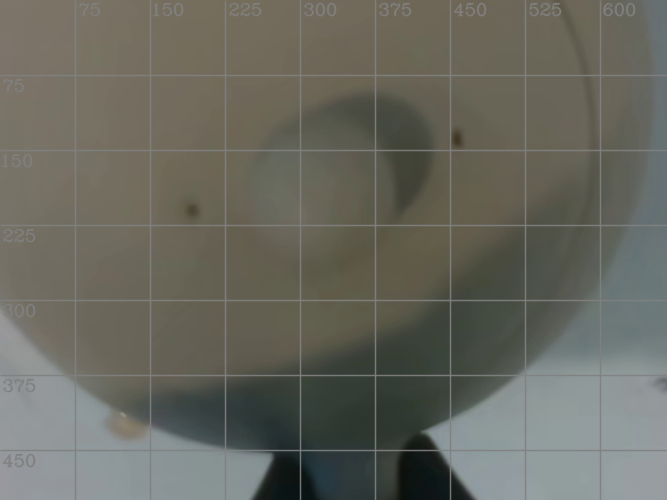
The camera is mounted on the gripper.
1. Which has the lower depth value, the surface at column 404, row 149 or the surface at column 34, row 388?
The surface at column 404, row 149
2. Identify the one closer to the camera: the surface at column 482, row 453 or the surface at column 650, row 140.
The surface at column 650, row 140
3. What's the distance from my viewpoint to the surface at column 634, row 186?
159 mm
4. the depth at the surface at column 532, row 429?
185 mm
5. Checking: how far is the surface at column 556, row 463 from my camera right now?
188 mm
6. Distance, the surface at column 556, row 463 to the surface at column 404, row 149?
93 mm
